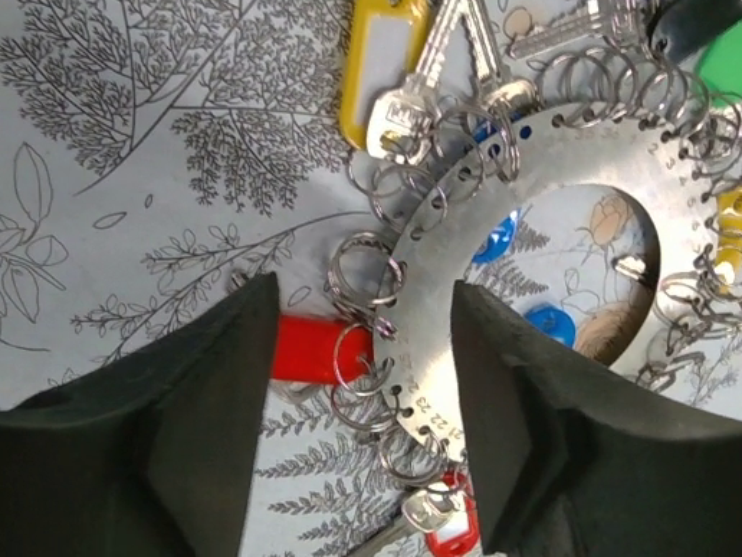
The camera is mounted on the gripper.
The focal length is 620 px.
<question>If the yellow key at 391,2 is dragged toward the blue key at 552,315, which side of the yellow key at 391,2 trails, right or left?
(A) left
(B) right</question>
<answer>(A)</answer>
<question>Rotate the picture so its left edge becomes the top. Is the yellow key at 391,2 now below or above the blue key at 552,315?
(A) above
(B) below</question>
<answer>(A)</answer>
